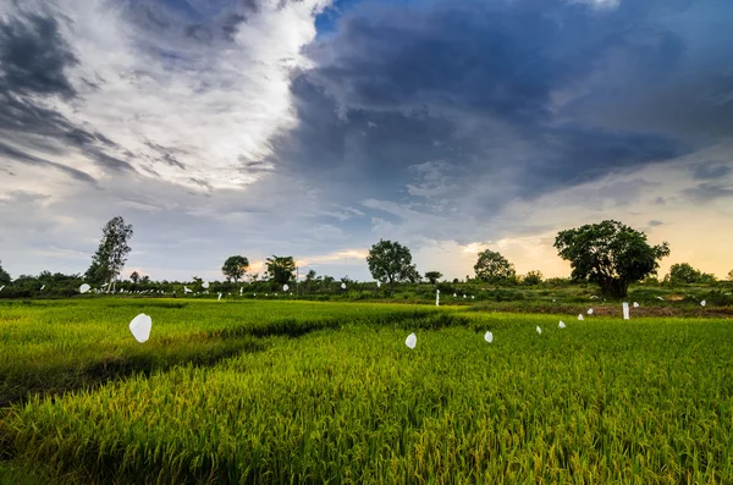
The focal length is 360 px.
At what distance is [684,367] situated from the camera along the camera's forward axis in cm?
521

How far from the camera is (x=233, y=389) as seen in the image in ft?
14.0

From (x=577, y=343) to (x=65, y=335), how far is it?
419 inches

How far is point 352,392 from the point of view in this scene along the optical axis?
4.09 m

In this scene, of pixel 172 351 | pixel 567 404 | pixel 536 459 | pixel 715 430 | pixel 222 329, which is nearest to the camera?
pixel 536 459

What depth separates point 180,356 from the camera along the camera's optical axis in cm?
633

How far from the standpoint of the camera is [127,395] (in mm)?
4059

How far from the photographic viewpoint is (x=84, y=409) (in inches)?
139

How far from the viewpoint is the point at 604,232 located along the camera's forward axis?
30.2m

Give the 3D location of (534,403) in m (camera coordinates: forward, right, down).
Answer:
(3.65, 1.70, 1.63)

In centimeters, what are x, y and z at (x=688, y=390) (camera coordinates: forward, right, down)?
(405, 362, 166)

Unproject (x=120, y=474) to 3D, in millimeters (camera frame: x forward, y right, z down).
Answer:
(2707, -1847, 1741)

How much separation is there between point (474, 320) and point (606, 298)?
22412 millimetres

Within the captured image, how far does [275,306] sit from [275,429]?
16469mm

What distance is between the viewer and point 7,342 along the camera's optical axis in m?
6.65

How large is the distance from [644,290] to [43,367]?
4650 centimetres

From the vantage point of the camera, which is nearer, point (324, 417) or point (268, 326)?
point (324, 417)

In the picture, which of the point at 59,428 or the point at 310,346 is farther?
the point at 310,346

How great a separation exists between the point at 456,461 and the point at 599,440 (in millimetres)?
1256

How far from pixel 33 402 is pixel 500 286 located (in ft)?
175

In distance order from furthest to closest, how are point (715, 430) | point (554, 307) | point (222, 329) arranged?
point (554, 307)
point (222, 329)
point (715, 430)

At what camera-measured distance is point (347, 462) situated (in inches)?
103

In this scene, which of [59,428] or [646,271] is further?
[646,271]
